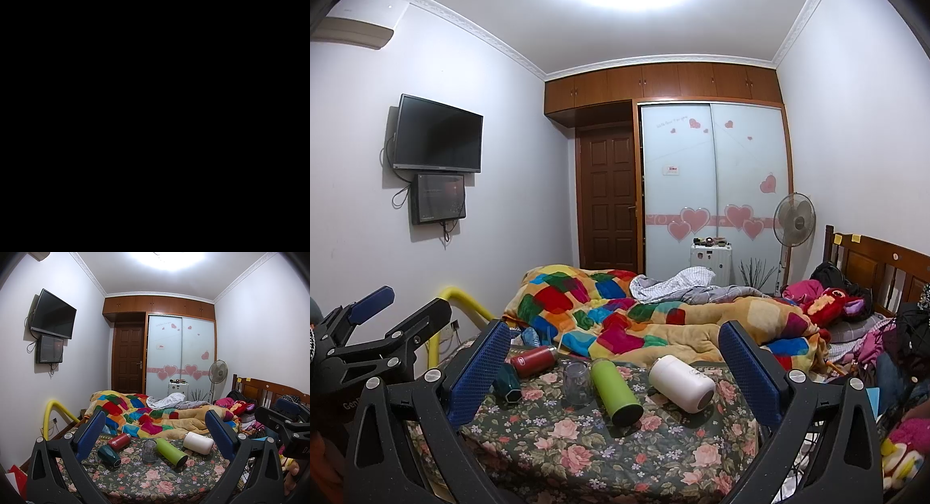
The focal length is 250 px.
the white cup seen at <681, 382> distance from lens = 42.8 cm
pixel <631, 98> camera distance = 214.7 cm
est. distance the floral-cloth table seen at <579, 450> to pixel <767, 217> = 238.9 cm
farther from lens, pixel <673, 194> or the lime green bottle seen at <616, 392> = pixel <673, 194>
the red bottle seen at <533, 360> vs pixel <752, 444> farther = the red bottle seen at <533, 360>
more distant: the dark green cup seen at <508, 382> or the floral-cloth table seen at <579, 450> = the dark green cup
